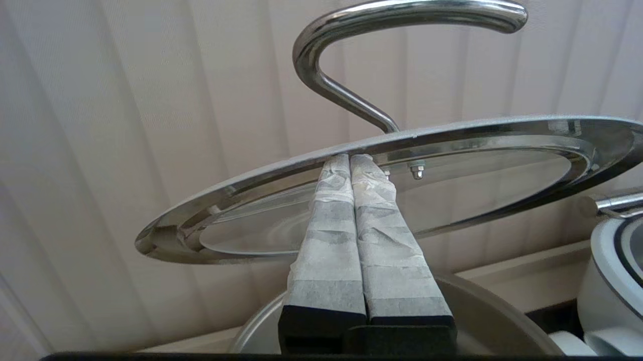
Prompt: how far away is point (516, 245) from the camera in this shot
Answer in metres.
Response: 0.500 metres

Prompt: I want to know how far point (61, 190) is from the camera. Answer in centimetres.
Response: 34.6 centimetres

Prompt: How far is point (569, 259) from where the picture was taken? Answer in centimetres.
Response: 48.6 centimetres

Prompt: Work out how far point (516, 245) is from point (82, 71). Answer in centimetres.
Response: 58.8 centimetres

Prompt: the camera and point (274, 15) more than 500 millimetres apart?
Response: No

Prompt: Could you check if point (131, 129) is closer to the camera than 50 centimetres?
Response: Yes

